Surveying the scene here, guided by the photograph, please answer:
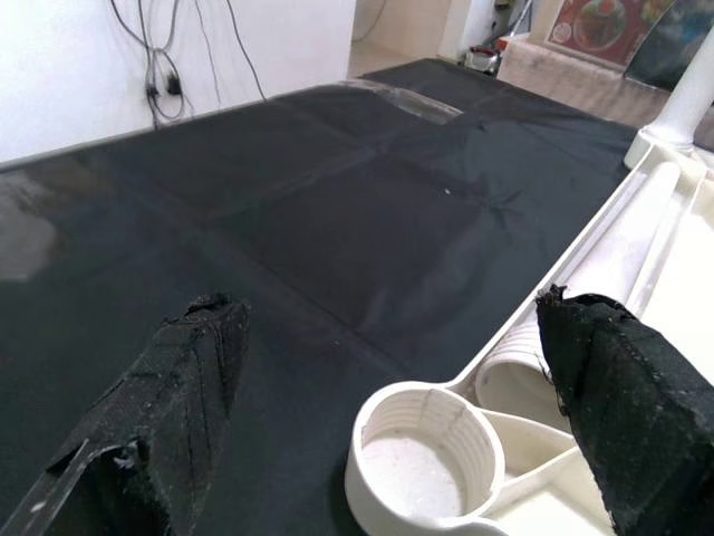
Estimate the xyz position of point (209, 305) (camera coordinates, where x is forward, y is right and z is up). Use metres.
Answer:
(0.093, -0.031, -0.009)

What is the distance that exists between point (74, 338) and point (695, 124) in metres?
0.591

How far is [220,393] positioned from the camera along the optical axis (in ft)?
0.279

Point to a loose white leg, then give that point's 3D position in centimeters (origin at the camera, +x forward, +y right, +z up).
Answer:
(608, 285), at (27.6, 15.2, -1.5)

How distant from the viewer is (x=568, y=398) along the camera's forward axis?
0.299 ft

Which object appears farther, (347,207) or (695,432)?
(347,207)

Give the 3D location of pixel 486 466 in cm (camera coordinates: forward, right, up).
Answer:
(17.3, 4.8, -7.9)

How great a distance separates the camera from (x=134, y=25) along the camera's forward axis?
4.152ft

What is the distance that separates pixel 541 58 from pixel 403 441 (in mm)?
913

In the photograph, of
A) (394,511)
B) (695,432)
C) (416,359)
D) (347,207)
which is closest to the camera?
(695,432)

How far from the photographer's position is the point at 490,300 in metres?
0.286

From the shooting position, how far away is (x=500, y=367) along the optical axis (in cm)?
22.9

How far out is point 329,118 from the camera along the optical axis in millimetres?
468

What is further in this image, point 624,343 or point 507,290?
point 507,290

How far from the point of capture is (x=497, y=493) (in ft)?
0.535

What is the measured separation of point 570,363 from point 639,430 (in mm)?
21

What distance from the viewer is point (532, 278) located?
0.313m

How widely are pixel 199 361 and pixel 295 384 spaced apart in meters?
0.146
